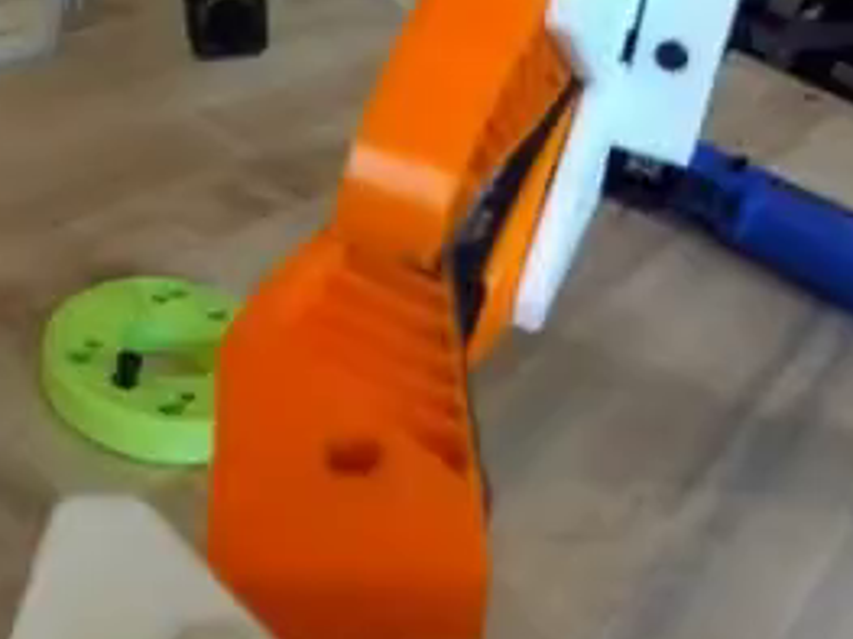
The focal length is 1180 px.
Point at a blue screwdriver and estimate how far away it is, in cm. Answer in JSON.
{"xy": [822, 244], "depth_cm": 61.6}
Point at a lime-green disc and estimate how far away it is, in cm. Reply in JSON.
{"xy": [128, 361], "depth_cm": 40.6}
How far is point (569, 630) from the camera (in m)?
0.395
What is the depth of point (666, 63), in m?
0.276
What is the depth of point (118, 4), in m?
0.722
